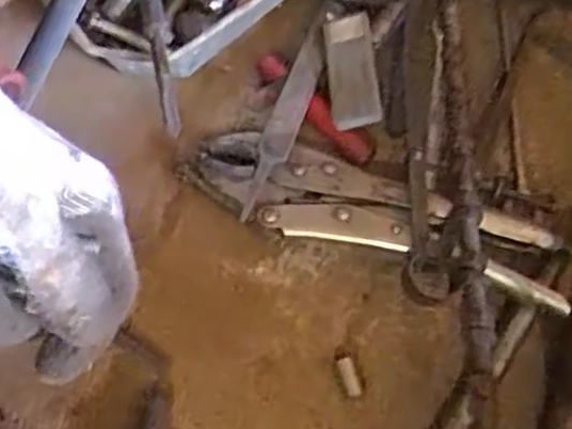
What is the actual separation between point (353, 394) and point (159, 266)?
128 millimetres

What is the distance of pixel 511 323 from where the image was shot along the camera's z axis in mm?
381

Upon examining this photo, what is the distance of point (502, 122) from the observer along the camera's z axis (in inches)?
16.72

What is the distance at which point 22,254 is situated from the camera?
29.7 cm

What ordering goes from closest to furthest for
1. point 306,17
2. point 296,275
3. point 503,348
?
point 503,348 < point 296,275 < point 306,17

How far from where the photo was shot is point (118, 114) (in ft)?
1.55

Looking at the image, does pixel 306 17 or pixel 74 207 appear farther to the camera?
pixel 306 17

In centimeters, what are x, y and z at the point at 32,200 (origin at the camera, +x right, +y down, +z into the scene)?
(-10.3, -0.6, 29.6)

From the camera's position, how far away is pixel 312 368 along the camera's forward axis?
39.6 centimetres

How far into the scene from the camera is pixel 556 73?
1.436ft

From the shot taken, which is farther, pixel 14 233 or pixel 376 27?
pixel 376 27

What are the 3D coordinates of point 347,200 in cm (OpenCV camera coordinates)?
(3.4, -0.8, 40.6)

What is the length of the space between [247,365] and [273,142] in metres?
0.12

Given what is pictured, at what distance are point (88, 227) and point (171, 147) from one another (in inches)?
4.70

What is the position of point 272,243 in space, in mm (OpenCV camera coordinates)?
(-8, 17, 420)

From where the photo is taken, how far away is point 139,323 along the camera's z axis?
407 millimetres

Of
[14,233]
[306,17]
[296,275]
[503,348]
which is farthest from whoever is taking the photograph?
[306,17]

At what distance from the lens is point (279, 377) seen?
0.40m

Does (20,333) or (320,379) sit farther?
(320,379)

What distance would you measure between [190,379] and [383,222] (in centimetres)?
13.4

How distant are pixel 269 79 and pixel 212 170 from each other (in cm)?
7.0

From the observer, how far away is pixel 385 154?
17.23 inches

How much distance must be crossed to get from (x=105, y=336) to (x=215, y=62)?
20.4cm
